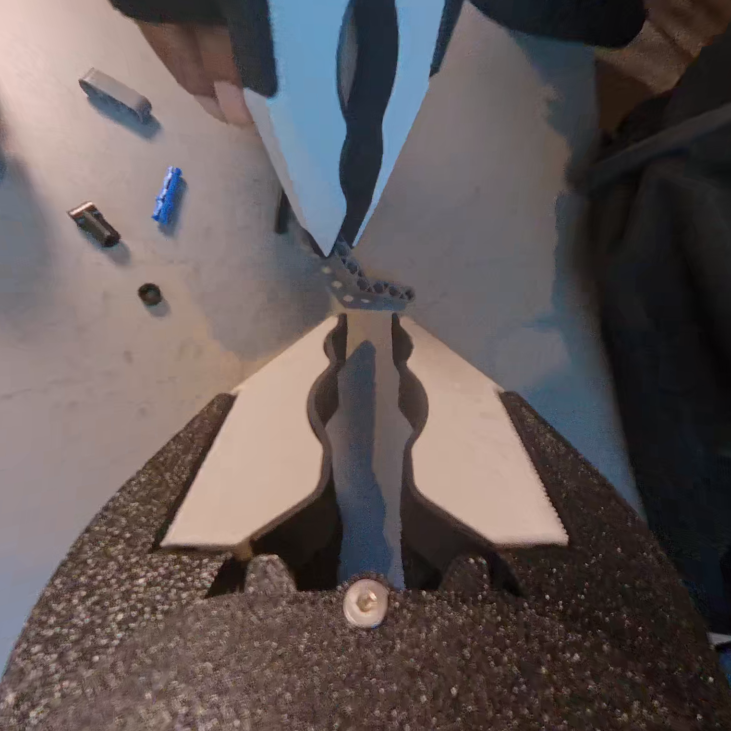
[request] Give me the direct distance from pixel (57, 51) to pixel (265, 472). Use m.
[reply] approx. 0.190 meters
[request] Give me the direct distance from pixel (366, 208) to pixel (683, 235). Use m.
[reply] approx. 0.159 meters
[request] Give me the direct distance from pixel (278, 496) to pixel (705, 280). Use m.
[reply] approx. 0.211 meters
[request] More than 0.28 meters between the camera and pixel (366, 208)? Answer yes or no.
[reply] no
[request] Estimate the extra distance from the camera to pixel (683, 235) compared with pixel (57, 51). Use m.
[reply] approx. 0.031 meters
